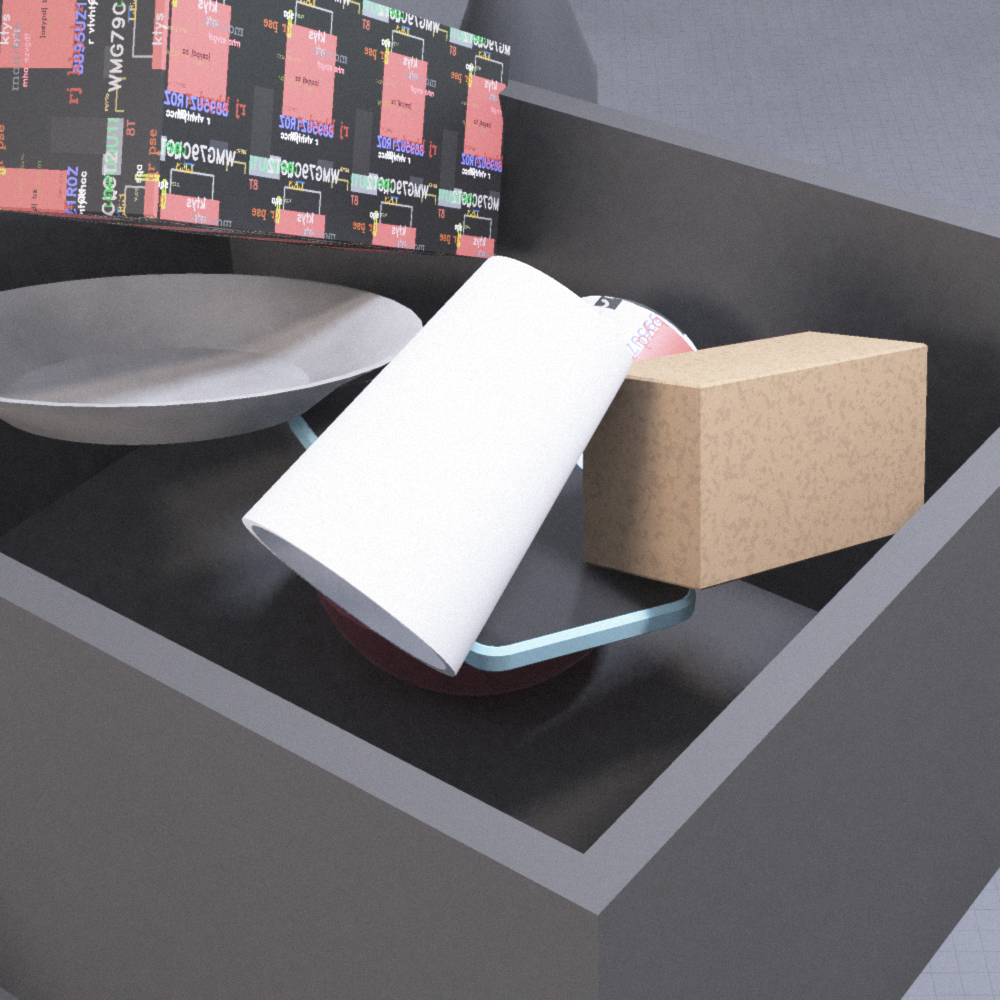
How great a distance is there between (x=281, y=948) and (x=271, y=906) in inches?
0.54

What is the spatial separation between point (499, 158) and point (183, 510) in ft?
0.641

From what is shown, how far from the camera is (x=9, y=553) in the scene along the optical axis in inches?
30.12

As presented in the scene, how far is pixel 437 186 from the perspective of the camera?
26.07 inches

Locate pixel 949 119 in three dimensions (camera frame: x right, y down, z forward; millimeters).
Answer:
(236, -200, 1049)

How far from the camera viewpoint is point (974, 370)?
62.5cm

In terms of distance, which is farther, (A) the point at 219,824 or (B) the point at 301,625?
(B) the point at 301,625

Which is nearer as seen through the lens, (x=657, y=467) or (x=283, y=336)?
(x=657, y=467)

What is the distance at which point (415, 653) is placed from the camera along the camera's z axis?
1.758 ft

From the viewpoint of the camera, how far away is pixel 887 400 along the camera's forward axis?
57.4cm

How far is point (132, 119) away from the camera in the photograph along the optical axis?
21.14 inches

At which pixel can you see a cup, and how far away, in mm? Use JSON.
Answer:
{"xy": [448, 462], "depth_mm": 493}

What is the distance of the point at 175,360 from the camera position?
2.161 ft

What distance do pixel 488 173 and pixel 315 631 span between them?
175 mm

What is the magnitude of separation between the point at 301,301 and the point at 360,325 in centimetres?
3.6

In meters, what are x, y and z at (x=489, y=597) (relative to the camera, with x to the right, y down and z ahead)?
(-0.003, 0.025, 0.506)

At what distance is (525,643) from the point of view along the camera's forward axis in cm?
53.1

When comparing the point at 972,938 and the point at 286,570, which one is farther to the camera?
the point at 286,570
